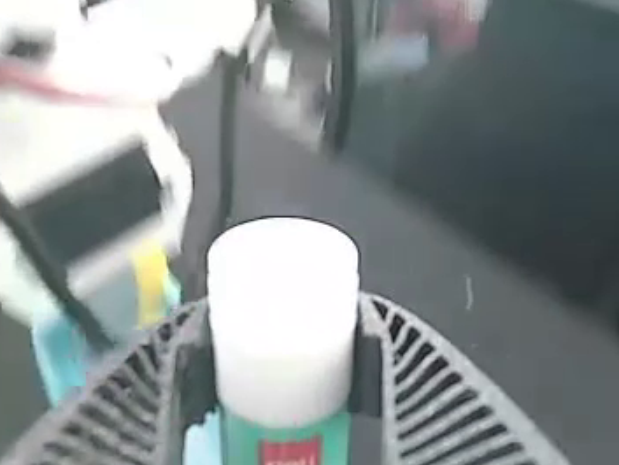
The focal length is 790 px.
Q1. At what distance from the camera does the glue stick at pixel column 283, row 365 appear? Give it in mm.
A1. 118 millimeters

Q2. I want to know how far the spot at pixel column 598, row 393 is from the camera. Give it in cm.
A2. 45.2 centimeters

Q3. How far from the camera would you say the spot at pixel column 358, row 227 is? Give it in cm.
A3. 53.9 centimeters

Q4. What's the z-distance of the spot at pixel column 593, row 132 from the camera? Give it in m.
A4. 0.675 meters

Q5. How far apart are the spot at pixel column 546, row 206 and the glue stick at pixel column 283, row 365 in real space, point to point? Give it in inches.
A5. 26.0 inches

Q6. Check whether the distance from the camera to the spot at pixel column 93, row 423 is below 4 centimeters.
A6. No

